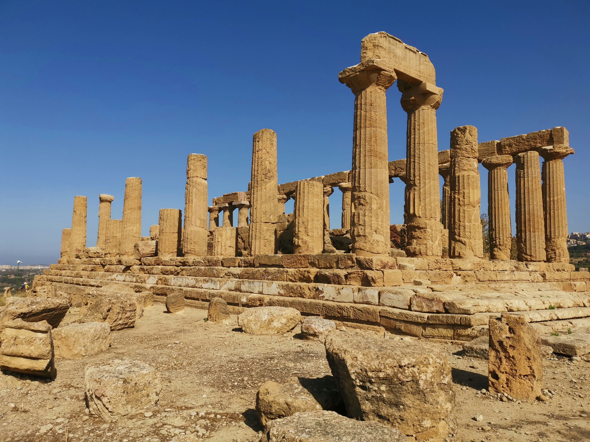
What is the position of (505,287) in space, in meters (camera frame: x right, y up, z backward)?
(5.11, -1.63, -10.05)

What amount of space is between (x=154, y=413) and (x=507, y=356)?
343cm

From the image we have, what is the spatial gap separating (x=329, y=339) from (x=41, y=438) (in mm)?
2396

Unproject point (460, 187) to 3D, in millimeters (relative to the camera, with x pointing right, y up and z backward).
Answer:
(4847, 971, -12172)

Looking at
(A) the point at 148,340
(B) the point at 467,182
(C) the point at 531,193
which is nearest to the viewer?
(A) the point at 148,340

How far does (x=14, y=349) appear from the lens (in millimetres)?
4117

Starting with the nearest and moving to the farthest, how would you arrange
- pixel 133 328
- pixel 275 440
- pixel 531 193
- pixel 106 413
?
1. pixel 275 440
2. pixel 106 413
3. pixel 133 328
4. pixel 531 193

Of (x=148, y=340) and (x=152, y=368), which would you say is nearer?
(x=152, y=368)

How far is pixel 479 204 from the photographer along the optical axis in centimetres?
1209

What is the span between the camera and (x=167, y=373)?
491cm

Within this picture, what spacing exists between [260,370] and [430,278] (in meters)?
5.16

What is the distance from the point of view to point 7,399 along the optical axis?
385 cm

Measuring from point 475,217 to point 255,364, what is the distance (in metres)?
9.06

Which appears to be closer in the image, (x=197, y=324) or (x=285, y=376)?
(x=285, y=376)

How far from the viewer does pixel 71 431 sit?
3285 millimetres

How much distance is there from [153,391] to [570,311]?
7.66 metres

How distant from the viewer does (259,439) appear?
10.1 ft

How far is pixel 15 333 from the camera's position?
414cm

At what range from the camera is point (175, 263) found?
563 inches

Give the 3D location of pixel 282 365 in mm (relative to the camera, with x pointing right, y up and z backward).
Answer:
(-159, -1796, -5129)

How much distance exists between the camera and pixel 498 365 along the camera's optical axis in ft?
13.8

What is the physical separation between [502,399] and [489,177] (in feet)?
42.8

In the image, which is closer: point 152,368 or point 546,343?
point 152,368
